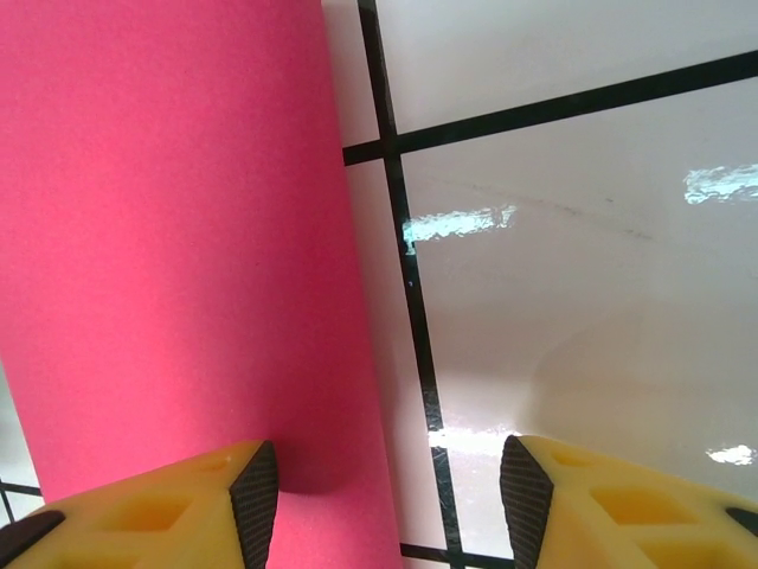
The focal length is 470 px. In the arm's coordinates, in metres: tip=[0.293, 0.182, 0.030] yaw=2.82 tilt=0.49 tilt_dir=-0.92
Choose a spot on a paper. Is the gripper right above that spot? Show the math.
Paper: pixel (167, 237)
Going straight down, the gripper lands at: (421, 419)
Offset right in the image ≈ -0.046 m
Offset up in the image ≈ 0.045 m
Image right, in the arm's axes = (cos(yaw), sin(yaw)) = (cos(2.82), sin(2.82)) = (-0.949, 0.316)
Image up, in the arm's axes = (-sin(yaw), cos(yaw)) = (-0.316, -0.949)
Move = offset right × image right + offset up × image up = -0.046 × (-0.949, 0.316) + 0.045 × (-0.316, -0.949) = (0.029, -0.057) m
Goal = tip + move = (0.293, 0.182) + (0.029, -0.057) = (0.322, 0.125) m
Distance to move = √(0.029² + (-0.057)²) = 0.064 m
Lined up (within 0.02 m)? 0.064 ≥ 0.02, so no
